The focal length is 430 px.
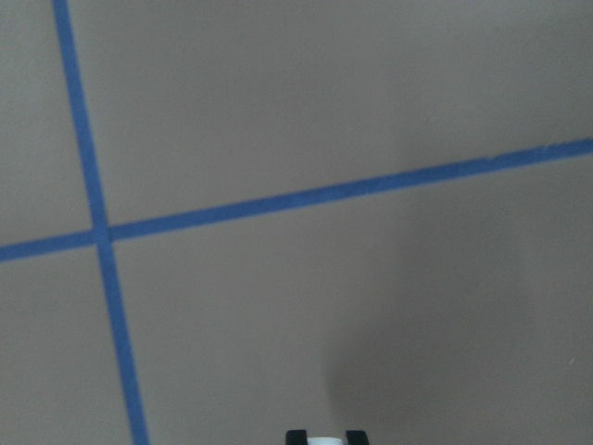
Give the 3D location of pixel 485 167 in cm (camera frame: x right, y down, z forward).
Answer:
(11.3, -3.4, 25.7)

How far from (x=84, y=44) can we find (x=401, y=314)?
25.6 cm

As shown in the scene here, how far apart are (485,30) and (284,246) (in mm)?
180

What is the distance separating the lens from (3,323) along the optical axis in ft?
0.856

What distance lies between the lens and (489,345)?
250 mm

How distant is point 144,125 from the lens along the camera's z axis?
0.264m

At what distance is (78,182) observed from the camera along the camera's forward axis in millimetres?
264

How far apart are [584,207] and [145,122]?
0.268 meters

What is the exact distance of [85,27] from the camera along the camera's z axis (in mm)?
269

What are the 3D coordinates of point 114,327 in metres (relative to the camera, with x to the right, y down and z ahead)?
(-0.109, 0.062, 0.259)

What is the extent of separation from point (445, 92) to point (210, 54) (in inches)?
5.71

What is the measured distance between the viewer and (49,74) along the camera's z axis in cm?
26.8

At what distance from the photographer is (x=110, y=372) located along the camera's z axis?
0.844ft

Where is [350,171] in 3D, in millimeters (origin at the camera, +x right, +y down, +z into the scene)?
(33, -32, 259)

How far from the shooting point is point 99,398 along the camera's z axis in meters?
0.257

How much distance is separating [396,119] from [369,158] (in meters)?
0.029

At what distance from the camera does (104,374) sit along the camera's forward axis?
0.257m

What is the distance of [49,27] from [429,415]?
0.331 meters
